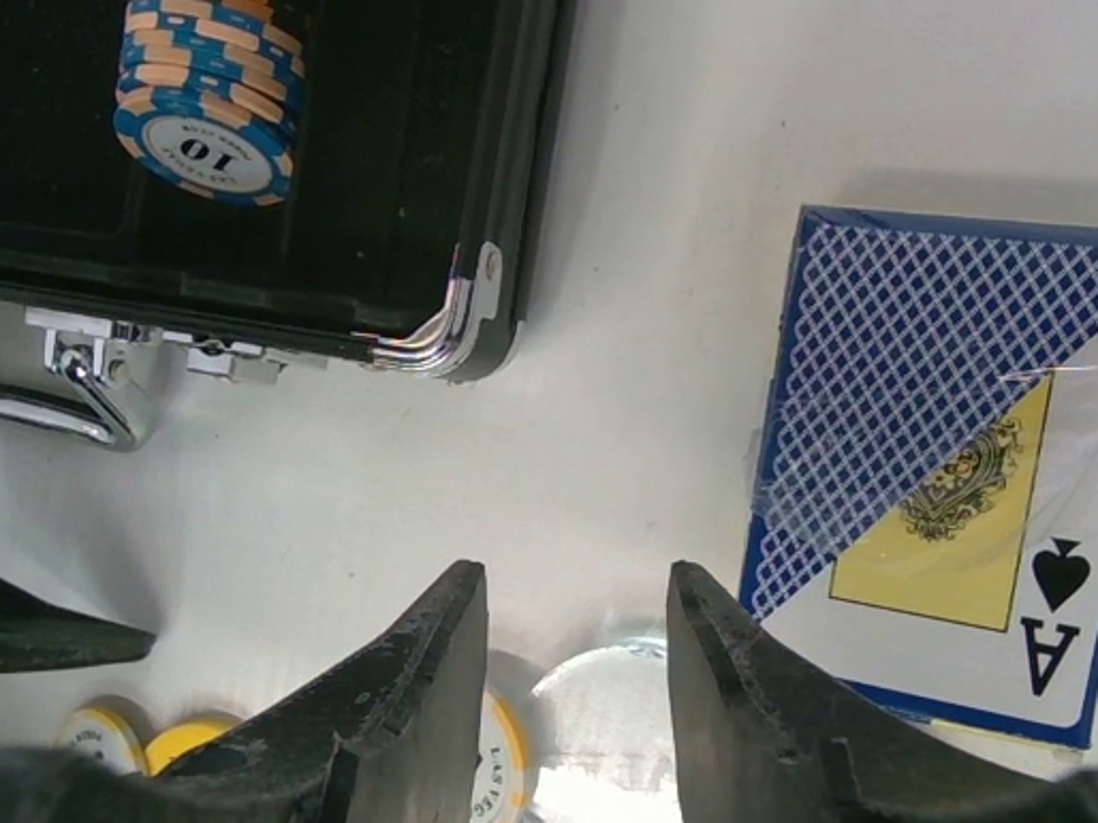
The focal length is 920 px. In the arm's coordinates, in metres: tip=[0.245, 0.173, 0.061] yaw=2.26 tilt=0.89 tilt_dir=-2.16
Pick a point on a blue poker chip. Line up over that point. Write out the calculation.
Blue poker chip: at (216, 150)
Spot straight below the gripper: (667, 536)
Error right in the picture ≈ -0.096 m
Error up in the picture ≈ 0.084 m
Picture right, in the arm's axes = (cos(yaw), sin(yaw)) = (cos(2.26), sin(2.26)) = (-0.636, 0.772)
Picture up, in the arm's axes = (-sin(yaw), cos(yaw)) = (-0.772, -0.636)
Move = error right × picture right + error up × picture up = -0.096 × (-0.636, 0.772) + 0.084 × (-0.772, -0.636) = (-0.004, -0.128) m
New position = tip + move = (0.245, 0.173) + (-0.004, -0.128) = (0.241, 0.045) m
Length of the move = √((-0.004)² + (-0.128)²) = 0.128 m
Already lined up (within 0.02 m)? 0.128 ≥ 0.02, so no
